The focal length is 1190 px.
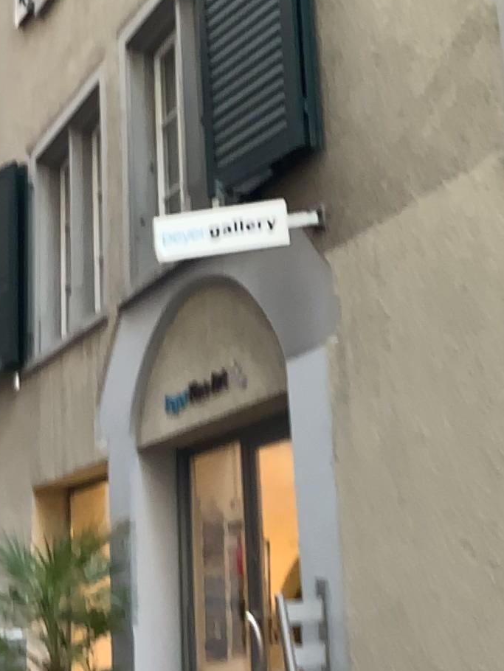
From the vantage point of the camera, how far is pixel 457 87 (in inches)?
158

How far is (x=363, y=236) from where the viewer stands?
4.56 m

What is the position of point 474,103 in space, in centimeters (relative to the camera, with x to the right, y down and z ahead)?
(75, -78, 393)

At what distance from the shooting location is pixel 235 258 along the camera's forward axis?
498 cm

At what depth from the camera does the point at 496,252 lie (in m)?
3.80

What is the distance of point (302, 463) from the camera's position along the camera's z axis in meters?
4.89

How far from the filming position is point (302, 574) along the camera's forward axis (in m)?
4.87

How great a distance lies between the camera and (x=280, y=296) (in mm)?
4929

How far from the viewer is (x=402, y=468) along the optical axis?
14.0ft

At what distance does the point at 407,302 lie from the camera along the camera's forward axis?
426cm
